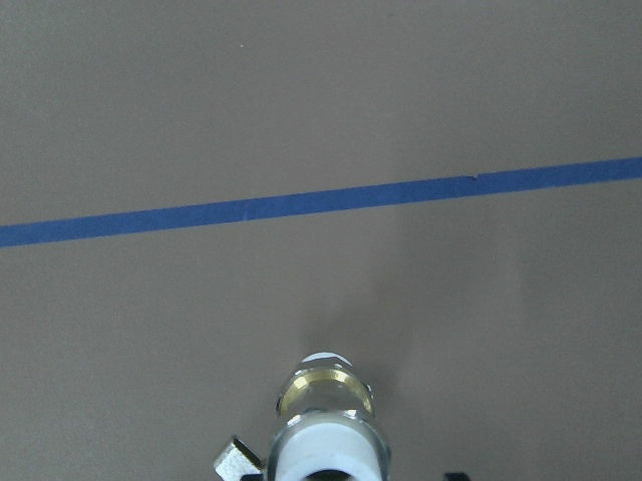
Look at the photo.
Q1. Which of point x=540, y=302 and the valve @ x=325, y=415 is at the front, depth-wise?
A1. the valve @ x=325, y=415

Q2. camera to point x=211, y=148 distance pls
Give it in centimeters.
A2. 22.1 centimeters

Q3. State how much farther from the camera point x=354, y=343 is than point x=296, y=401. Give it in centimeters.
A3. 4.4 centimeters

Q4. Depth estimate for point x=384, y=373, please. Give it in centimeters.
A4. 22.9 centimeters

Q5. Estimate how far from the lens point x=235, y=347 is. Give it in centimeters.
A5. 22.8 centimeters

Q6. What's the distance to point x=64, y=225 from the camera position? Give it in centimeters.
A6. 22.3 centimeters

